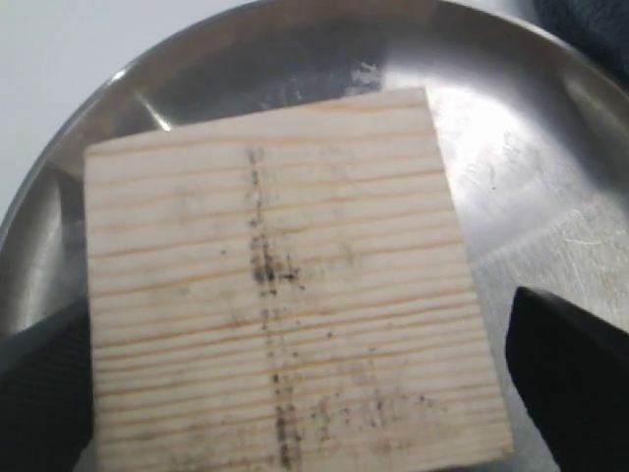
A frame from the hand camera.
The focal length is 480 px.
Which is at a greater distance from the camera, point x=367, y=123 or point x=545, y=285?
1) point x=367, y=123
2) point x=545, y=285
2)

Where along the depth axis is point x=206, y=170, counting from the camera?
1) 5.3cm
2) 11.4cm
2)

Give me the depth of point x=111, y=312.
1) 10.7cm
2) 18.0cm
1)

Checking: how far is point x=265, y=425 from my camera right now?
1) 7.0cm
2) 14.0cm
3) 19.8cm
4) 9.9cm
4)

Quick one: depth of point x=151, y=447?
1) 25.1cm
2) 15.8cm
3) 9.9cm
3)

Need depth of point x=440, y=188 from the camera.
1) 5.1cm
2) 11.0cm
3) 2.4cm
2)

